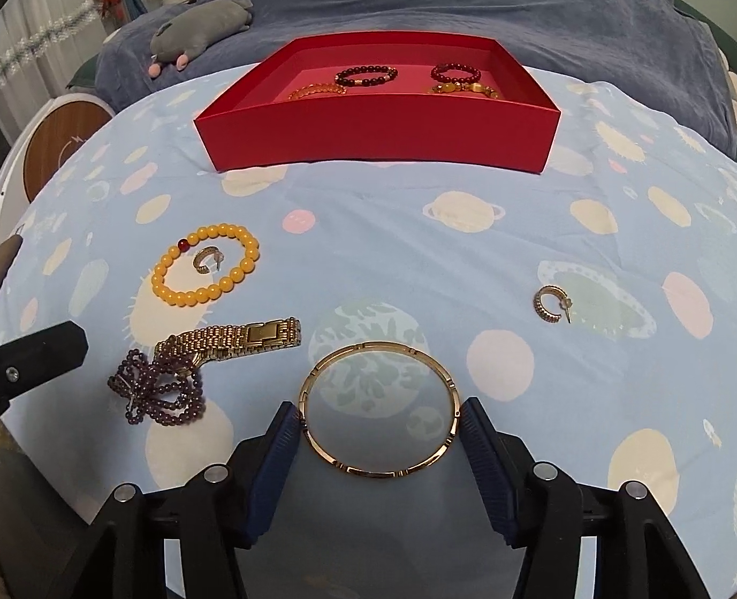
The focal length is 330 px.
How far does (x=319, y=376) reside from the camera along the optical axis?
0.429ft

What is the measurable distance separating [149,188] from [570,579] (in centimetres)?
33.9

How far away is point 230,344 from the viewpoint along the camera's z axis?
0.14 m

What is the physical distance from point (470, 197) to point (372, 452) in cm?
14.6

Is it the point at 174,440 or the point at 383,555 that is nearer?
the point at 383,555

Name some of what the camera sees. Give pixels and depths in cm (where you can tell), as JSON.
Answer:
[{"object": "cloth", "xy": [378, 245], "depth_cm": 16.5}, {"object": "red box", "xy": [378, 133], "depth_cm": 18.9}, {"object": "purple bead string", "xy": [164, 395]}, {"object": "grey plush toy", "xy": [202, 25]}, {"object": "gold bangle", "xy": [378, 472]}]

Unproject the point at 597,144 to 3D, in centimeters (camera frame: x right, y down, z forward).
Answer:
(19.9, -14.3, 22.0)

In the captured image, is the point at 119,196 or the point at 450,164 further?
the point at 119,196

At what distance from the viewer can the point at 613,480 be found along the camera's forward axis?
0.300ft

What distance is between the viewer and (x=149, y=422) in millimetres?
123

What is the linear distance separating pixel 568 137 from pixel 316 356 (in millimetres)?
269

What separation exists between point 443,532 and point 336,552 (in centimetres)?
3.9

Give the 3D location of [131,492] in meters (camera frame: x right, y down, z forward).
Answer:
(-0.062, 0.048, 0.058)

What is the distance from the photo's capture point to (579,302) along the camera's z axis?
0.14 meters

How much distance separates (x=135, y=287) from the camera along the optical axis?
0.561 feet

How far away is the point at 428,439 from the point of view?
0.371ft

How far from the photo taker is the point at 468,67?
0.31 m

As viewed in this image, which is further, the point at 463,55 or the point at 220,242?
the point at 463,55
